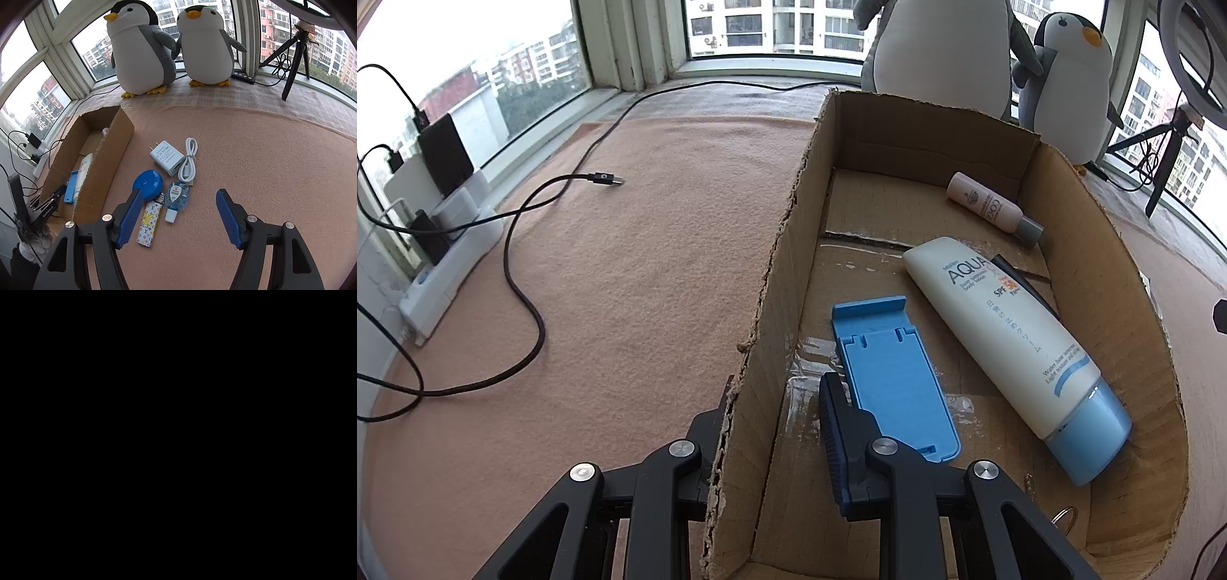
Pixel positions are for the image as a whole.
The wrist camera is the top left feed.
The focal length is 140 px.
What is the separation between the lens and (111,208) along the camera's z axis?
7.91 inches

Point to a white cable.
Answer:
(190, 160)

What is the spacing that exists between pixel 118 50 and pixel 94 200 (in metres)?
0.35

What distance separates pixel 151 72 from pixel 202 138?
222mm

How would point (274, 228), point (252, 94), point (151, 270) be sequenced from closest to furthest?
point (274, 228), point (151, 270), point (252, 94)

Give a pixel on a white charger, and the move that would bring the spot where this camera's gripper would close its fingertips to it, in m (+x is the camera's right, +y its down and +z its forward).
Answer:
[167, 157], offset (-0.018, -0.033, 0.072)

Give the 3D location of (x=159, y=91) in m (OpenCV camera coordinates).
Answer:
(-0.052, -0.169, 0.337)

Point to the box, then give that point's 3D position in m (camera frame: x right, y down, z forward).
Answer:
(107, 169), at (-0.120, 0.024, 0.208)

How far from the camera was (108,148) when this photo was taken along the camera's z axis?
0.21 m

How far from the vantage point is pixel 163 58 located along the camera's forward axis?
0.921ft

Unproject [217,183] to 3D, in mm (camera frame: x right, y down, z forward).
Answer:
(53, 40, 187)

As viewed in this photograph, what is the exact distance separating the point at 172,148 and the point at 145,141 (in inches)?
3.07

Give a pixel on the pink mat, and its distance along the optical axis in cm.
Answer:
[267,156], 18.6 cm

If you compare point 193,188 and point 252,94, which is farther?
point 252,94

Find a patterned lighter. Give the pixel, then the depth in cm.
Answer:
(149,220), 16.9 cm

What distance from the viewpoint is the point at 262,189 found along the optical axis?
164 mm

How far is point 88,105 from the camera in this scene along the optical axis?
0.45 metres

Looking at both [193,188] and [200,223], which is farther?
[193,188]

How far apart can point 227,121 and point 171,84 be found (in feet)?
0.69

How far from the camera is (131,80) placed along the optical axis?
316mm

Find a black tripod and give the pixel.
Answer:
(296,61)

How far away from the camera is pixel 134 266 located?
0.474 feet

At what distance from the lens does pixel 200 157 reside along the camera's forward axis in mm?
214
